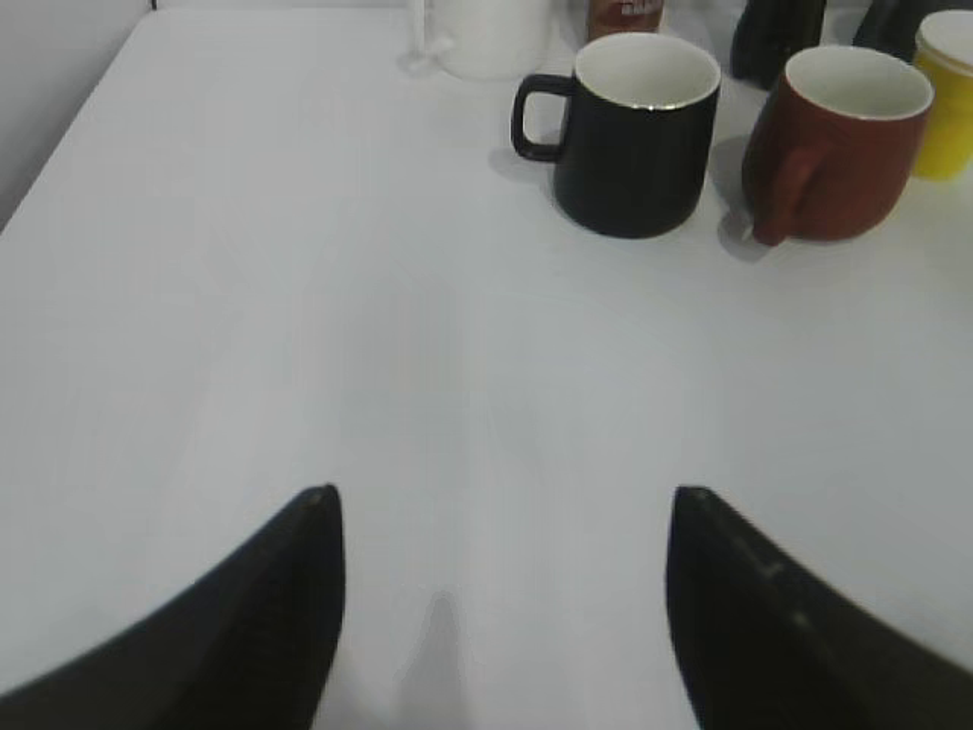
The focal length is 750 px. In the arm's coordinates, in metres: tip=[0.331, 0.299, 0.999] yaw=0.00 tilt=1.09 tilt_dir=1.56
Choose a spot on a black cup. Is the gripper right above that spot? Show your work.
Black cup: at (631, 133)
Spot straight below the gripper: below the image
Gap right in the image ≈ 0.075 m
Gap up in the image ≈ 0.291 m
Image right, in the arm's axes = (cos(yaw), sin(yaw)) = (cos(0.00), sin(0.00)) = (1.000, 0.000)
Image up, in the arm's axes = (-sin(yaw), cos(yaw)) = (0.000, 1.000)
Move = gap right × image right + gap up × image up = 0.075 × (1.000, 0.000) + 0.291 × (0.000, 1.000) = (0.075, 0.291) m
New position = tip + move = (0.331, 0.299) + (0.075, 0.291) = (0.406, 0.590) m
Distance to move = √(0.075² + 0.291²) = 0.301 m
Lined up (within 0.02 m)? 0.301 ≥ 0.02, so no
